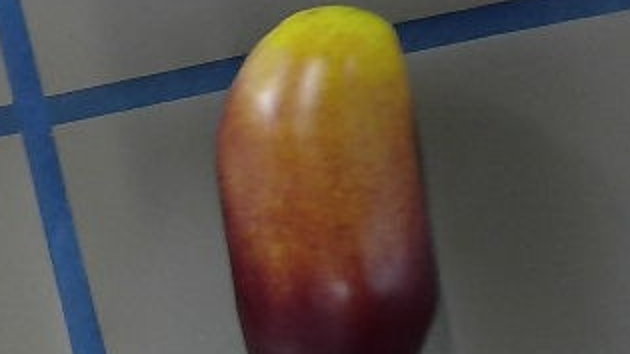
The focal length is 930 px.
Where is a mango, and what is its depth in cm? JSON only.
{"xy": [325, 221], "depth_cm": 25.6}
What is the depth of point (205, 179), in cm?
30.5
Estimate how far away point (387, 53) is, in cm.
26.5
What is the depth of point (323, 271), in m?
0.257
